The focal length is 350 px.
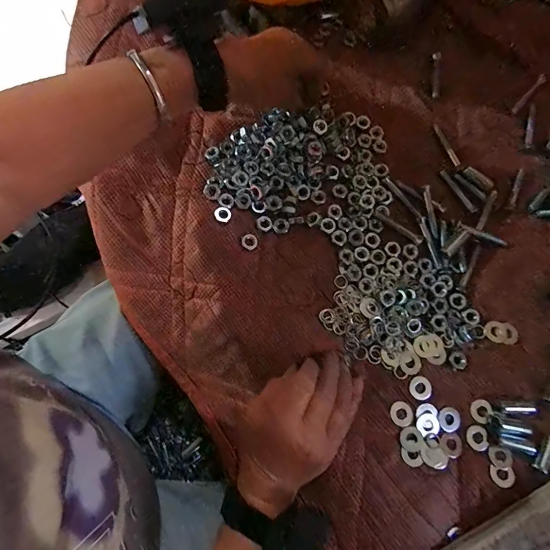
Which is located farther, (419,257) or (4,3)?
(4,3)

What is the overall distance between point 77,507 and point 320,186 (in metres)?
0.341

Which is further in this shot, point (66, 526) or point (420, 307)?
point (420, 307)

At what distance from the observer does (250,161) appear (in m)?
0.366

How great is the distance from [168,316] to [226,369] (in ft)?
0.286

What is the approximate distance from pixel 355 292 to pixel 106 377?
0.983 ft

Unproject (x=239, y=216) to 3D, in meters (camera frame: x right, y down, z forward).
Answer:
(-0.037, -0.060, 0.362)

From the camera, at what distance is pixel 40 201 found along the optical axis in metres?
0.264

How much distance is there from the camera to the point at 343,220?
14.39 inches

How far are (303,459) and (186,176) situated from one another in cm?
29.4

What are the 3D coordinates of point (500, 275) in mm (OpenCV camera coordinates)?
(231, 1, 357)

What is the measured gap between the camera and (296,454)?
0.284 m

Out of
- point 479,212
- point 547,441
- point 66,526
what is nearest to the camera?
point 66,526

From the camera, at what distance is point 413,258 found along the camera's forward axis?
361mm

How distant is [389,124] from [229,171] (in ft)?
0.624

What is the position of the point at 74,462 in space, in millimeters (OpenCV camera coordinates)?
(-143, 134, 247)

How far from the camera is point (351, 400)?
1.027 ft

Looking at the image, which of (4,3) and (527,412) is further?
(4,3)

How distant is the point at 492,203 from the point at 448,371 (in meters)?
0.185

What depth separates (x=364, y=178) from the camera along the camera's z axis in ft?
1.232

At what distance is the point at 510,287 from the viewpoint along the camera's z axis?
0.354 m

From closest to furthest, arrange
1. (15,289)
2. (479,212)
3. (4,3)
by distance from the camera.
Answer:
(479,212) < (15,289) < (4,3)

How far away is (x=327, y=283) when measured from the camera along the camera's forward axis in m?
0.352
